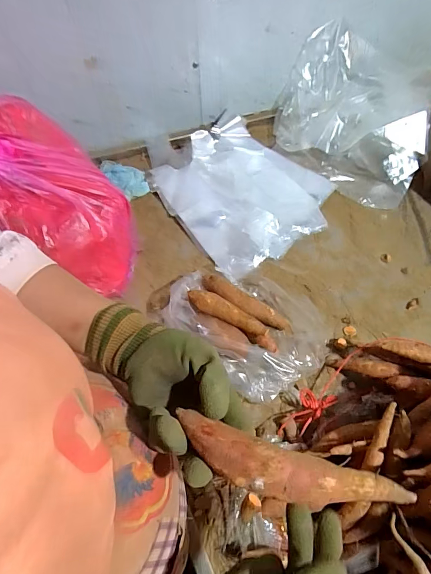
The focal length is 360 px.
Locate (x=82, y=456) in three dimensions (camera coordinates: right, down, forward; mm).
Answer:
(-79, 103, 214)

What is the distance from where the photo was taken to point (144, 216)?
0.705 metres

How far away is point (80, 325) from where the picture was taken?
1.161 feet

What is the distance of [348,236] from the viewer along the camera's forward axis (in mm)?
668

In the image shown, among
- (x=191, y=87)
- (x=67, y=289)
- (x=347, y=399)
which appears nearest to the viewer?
(x=67, y=289)

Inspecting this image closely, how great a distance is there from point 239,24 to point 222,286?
48.0 cm

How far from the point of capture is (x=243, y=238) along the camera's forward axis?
637 millimetres

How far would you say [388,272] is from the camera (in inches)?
24.70

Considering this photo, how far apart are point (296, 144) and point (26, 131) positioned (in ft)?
1.598

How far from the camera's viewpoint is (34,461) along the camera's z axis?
19.3cm

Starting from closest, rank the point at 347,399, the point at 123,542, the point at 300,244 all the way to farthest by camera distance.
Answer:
the point at 123,542 < the point at 347,399 < the point at 300,244

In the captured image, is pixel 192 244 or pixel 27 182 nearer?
pixel 27 182

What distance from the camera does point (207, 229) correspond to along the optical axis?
2.193ft

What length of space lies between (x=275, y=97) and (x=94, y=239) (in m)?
0.535

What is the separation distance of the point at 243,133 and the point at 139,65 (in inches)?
8.91

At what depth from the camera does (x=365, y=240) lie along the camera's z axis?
662 mm

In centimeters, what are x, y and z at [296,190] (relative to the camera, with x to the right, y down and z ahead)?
(16.0, -17.9, 70.5)

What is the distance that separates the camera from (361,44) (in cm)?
78.6

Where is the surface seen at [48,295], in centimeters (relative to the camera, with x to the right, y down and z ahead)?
(-15.6, 1.2, 36.2)

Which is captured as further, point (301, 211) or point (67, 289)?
point (301, 211)

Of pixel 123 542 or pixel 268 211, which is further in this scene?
pixel 268 211

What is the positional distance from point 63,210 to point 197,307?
220mm

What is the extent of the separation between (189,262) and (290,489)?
0.446 m
